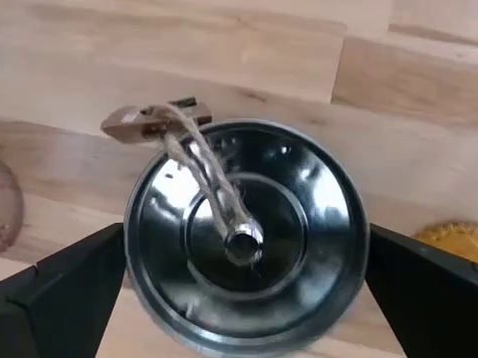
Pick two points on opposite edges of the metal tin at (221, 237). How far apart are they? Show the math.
Real size ≈ 7.3 cm
Endpoints: (125, 237), (367, 237)
Apparent size = 367 − 125 = 242 px
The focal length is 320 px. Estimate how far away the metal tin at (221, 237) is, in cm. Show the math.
Distance from the camera = focal length × real size / apparent size = 320 × 7.3 / 242 = 9.7 cm
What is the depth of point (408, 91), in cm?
18.3
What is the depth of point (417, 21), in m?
0.180
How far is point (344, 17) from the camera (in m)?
0.183
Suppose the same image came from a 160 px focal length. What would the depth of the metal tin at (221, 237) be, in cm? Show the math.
Distance from the camera = focal length × real size / apparent size = 160 × 7.3 / 242 = 4.8 cm
